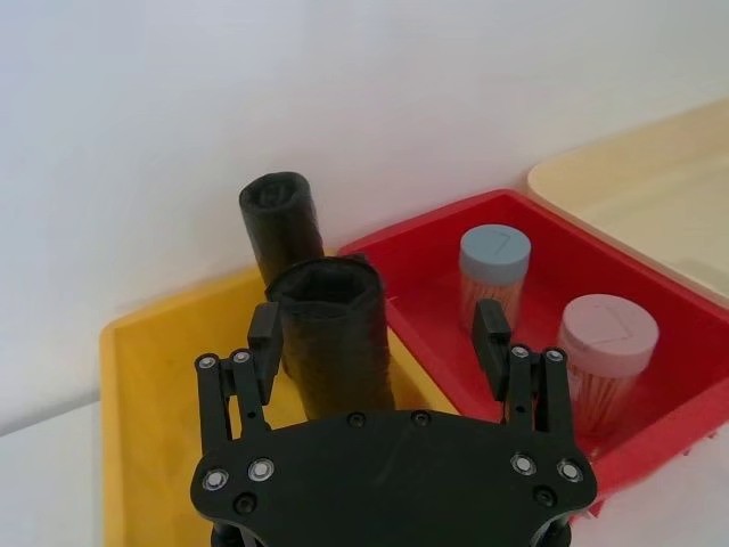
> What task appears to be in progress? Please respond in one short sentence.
The gripper appears to be sorting items into colored bins.
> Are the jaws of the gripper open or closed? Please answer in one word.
Open
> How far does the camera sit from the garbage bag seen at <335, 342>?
7.1 inches
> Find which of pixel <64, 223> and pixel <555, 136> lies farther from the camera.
pixel <555, 136>
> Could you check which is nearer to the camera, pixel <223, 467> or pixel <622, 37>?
pixel <223, 467>
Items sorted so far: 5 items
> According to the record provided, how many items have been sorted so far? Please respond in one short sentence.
Five items have been sorted so far.
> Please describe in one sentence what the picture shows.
A black two-fingered gripper is positioned over a yellow bin with dark rolls and a red bin with two lidded containers of thin sticks, beside a beige tray and against a white wall.
